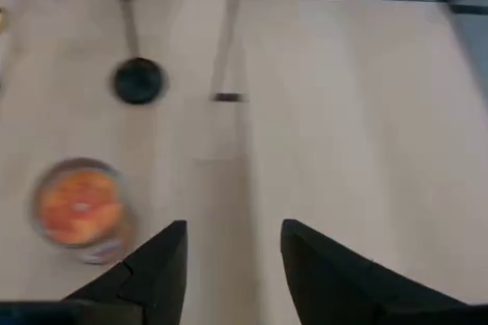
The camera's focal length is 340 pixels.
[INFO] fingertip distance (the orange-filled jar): 19.6 centimeters
